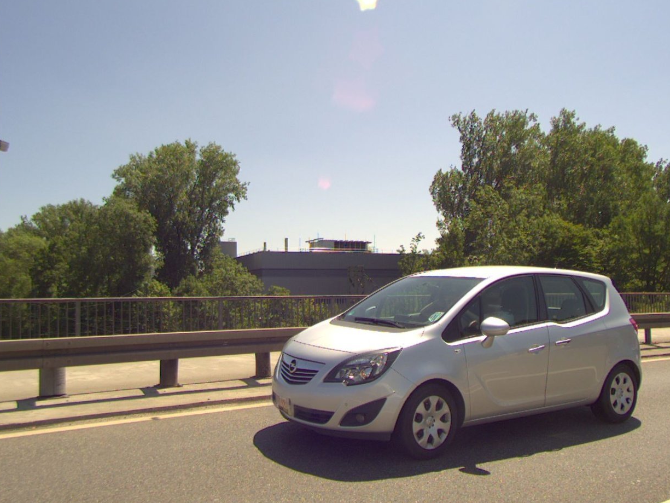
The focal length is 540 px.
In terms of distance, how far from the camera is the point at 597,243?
5482cm

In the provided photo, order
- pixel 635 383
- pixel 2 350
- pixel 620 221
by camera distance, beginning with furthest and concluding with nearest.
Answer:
pixel 620 221 → pixel 635 383 → pixel 2 350

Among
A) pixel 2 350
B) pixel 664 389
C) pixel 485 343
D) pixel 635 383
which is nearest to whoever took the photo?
pixel 485 343

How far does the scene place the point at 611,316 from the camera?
5.86 meters

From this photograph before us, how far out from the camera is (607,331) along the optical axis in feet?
18.9

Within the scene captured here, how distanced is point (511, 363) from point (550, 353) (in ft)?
1.45

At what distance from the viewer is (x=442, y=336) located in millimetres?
4649

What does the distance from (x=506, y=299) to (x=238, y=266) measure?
5958 centimetres

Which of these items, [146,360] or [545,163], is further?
[545,163]

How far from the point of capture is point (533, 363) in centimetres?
518

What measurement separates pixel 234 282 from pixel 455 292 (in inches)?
2084

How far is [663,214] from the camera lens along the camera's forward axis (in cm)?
4999

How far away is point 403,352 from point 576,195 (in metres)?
72.8

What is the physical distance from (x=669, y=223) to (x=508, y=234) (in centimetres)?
1523

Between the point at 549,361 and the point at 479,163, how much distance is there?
72.4 m

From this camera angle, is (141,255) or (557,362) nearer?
(557,362)

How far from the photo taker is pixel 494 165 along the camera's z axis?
2873 inches

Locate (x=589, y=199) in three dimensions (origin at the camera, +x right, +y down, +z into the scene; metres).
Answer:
(28.94, -5.64, 64.11)

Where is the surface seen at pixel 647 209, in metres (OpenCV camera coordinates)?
(28.42, -3.64, 51.65)

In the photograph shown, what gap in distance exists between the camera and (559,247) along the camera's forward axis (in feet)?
192

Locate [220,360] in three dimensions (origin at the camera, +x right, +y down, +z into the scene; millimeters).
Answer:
(-1776, 1628, 8173)

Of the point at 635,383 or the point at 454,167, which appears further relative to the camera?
the point at 454,167

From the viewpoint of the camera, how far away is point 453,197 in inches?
3092
